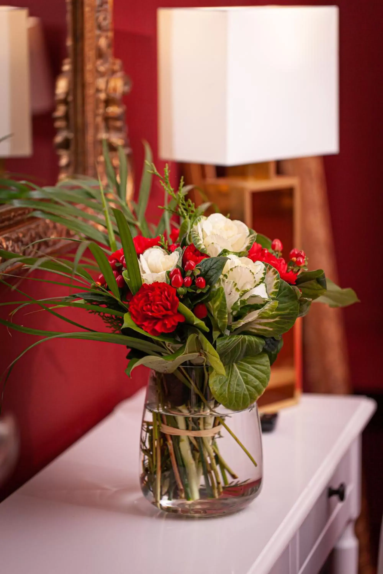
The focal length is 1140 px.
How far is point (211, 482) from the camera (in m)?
1.461
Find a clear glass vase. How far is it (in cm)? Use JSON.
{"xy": [197, 447], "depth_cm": 145.0}
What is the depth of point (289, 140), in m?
1.909
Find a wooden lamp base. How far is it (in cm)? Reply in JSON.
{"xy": [272, 221], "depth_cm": 200.6}
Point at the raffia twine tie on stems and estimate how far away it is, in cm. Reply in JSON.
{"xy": [190, 432], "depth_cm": 144.2}
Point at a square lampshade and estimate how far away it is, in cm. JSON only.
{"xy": [247, 84], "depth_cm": 183.6}
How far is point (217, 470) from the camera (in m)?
1.461
